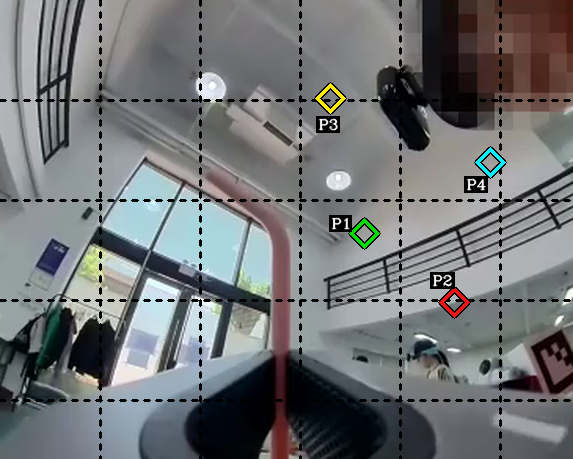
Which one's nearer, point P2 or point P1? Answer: point P2
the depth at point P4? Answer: 366 centimetres
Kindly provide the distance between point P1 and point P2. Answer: 262 centimetres
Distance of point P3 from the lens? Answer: 445 centimetres
